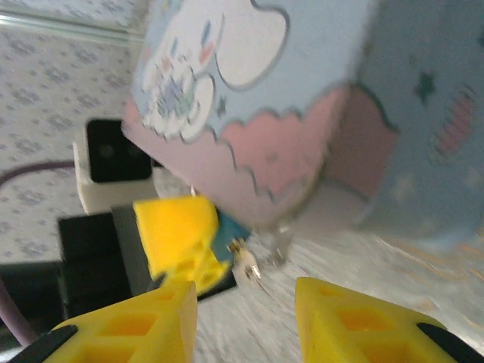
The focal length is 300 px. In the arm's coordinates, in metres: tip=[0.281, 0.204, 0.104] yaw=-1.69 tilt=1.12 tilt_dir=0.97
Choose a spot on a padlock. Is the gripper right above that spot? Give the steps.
Padlock: at (228, 234)
Where the gripper would land: (414, 254)
Offset right in the picture ≈ -0.028 m
Offset up in the picture ≈ 0.014 m
Picture right, in the arm's axes = (cos(yaw), sin(yaw)) = (cos(-1.69), sin(-1.69)) = (-0.119, -0.993)
Picture up, in the arm's axes = (-sin(yaw), cos(yaw)) = (0.993, -0.119)
Move = offset right × picture right + offset up × picture up = -0.028 × (-0.119, -0.993) + 0.014 × (0.993, -0.119) = (0.017, 0.026) m
New position = tip + move = (0.281, 0.204) + (0.017, 0.026) = (0.298, 0.230) m
Length of the move = √(0.017² + 0.026²) = 0.031 m
Lined up (within 0.02 m)? 0.031 ≥ 0.02, so no
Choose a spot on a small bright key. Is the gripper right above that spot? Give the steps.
Small bright key: at (246, 265)
Where the gripper would land: (414, 254)
Offset right in the picture ≈ -0.028 m
Offset up in the picture ≈ 0.000 m
Picture right, in the arm's axes = (cos(yaw), sin(yaw)) = (cos(-1.69), sin(-1.69)) = (-0.119, -0.993)
Picture up, in the arm's axes = (-sin(yaw), cos(yaw)) = (0.993, -0.119)
Move = offset right × picture right + offset up × picture up = -0.028 × (-0.119, -0.993) + 0.000 × (0.993, -0.119) = (0.003, 0.028) m
New position = tip + move = (0.281, 0.204) + (0.003, 0.028) = (0.284, 0.232) m
Length of the move = √(0.003² + 0.028²) = 0.028 m
Lined up (within 0.02 m)? 0.028 ≥ 0.02, so no
